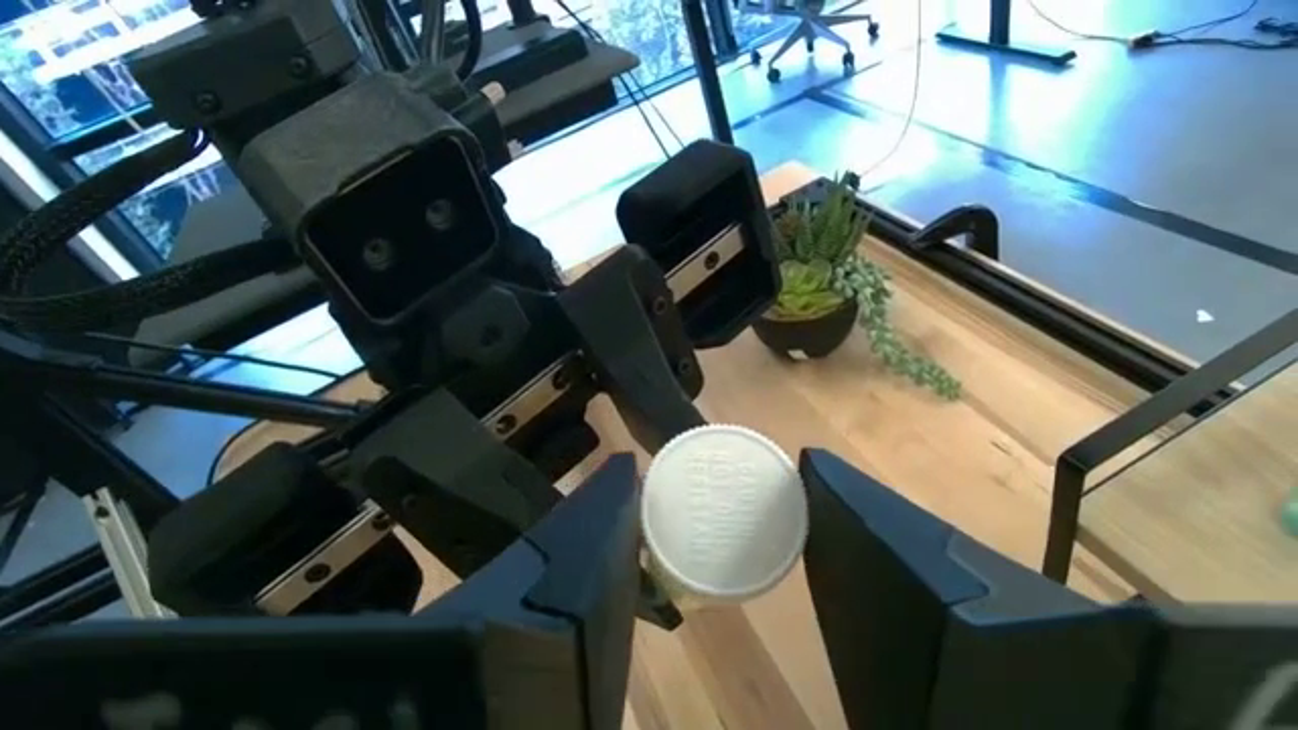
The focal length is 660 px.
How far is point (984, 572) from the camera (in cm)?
6.6
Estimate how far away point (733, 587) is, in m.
0.093
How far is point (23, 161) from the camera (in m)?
2.745
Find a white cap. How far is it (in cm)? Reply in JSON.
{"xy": [723, 507], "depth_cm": 9.6}
